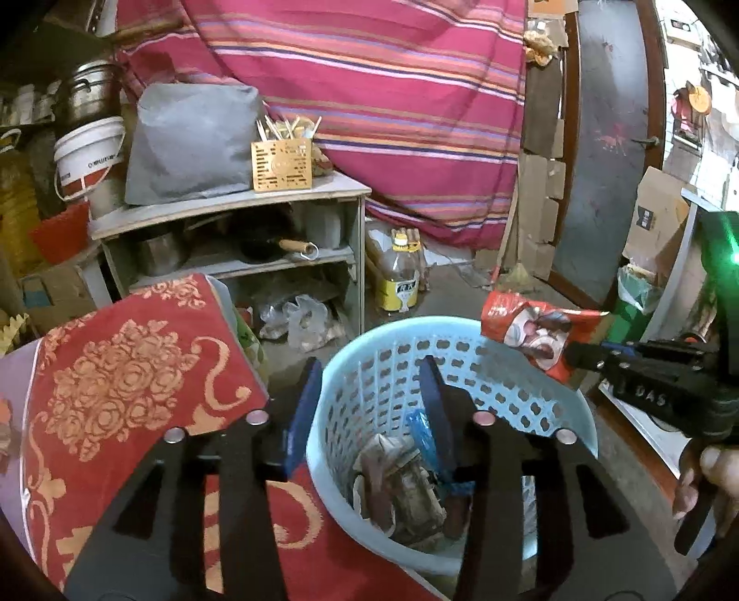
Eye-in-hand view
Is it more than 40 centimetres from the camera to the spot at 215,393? No
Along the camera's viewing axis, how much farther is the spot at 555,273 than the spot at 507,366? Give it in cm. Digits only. 108.8
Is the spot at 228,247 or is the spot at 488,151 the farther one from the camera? spot at 488,151
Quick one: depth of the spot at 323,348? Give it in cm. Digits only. 97.4
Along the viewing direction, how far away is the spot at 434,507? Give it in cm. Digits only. 26.1
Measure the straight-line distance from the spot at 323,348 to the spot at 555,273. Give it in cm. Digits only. 131.6
